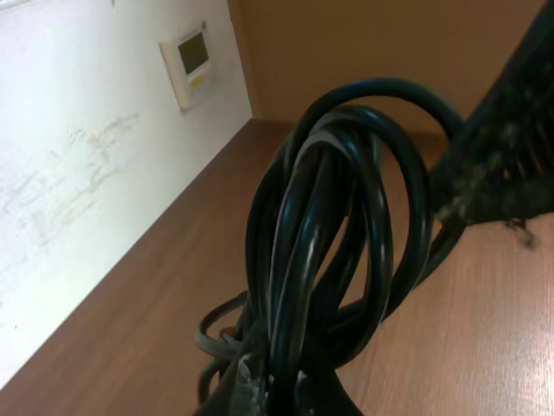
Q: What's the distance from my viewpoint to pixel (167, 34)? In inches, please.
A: 25.0
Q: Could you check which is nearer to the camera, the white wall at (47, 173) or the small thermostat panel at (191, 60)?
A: white wall
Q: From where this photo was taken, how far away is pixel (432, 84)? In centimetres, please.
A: 72.2
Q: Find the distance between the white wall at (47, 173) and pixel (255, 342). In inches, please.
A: 19.9
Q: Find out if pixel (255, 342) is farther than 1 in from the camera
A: yes
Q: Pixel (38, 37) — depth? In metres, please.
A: 0.450
